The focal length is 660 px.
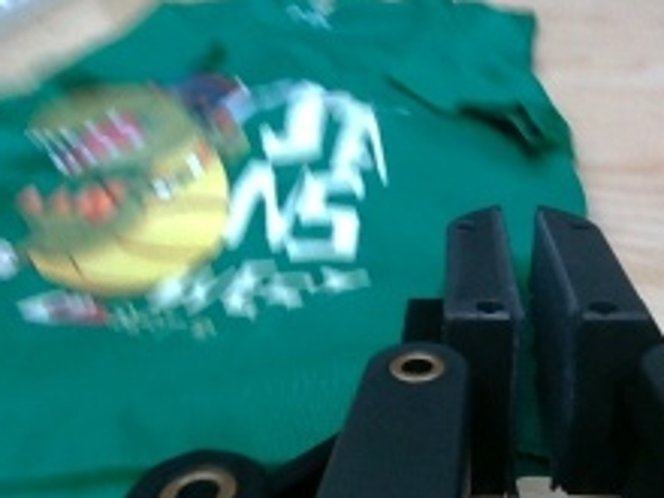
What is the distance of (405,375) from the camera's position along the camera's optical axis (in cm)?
7.1

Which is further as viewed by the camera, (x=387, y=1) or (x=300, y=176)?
(x=387, y=1)

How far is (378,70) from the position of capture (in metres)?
0.382

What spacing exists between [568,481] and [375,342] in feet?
0.505

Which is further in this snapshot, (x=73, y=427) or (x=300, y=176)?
(x=300, y=176)

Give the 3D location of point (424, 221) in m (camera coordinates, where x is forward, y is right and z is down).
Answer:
(0.273, 0.039, -0.011)

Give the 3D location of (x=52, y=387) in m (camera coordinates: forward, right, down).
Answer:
(0.241, -0.092, 0.046)

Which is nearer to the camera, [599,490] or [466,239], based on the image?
[599,490]

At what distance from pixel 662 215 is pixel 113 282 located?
226 mm

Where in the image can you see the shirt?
(116,327)

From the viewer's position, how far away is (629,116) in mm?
315

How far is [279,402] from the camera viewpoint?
21.9 centimetres

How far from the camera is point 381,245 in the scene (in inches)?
10.51

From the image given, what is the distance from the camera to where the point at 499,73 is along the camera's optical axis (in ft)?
1.130

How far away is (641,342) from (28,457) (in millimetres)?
202

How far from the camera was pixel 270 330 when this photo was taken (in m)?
0.244

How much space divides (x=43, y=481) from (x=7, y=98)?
261mm

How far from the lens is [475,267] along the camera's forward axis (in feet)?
0.294
